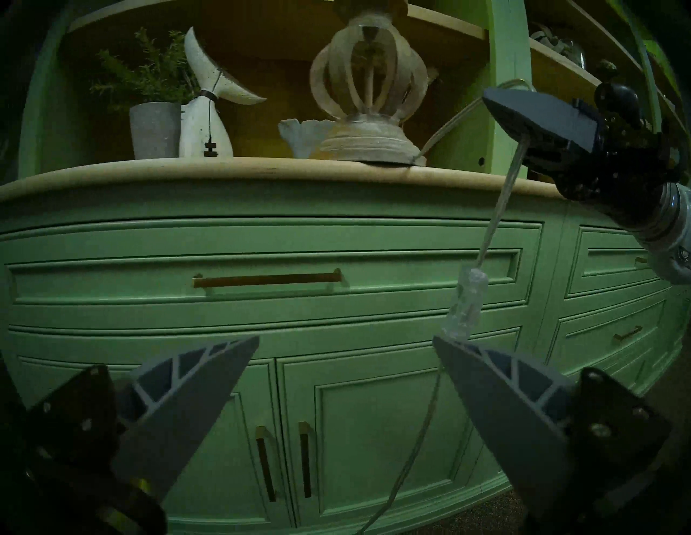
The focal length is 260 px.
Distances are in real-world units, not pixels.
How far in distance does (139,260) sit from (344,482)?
494 millimetres

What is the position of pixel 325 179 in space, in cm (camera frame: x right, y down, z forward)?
(-2.0, -9.7, 28.0)

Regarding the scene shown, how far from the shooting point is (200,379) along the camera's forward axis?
0.07m

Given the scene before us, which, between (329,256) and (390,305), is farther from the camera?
(390,305)

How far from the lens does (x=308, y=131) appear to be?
1.416 ft

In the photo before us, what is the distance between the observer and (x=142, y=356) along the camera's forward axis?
0.946ft

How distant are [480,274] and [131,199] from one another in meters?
0.34

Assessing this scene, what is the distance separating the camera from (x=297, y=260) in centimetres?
30.4

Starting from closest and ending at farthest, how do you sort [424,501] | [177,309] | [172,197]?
[172,197], [177,309], [424,501]

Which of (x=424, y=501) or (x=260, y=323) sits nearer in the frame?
(x=260, y=323)

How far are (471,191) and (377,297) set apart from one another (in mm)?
183

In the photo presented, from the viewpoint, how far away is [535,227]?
37.1 centimetres

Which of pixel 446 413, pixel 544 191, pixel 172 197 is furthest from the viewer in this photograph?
pixel 446 413

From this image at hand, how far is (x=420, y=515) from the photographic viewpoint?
1.673ft

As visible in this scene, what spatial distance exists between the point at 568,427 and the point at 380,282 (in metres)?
0.29

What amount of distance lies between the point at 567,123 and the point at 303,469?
1.652ft

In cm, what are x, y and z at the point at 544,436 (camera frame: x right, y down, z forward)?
(4.8, 4.0, 5.3)

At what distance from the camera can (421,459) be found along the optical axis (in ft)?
1.54

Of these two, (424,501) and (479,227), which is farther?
(424,501)

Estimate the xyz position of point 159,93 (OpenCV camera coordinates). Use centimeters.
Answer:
(-32.2, -30.4, 38.0)

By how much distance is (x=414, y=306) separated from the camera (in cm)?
35.5

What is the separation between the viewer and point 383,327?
0.35 metres

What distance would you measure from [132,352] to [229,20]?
22.45 inches
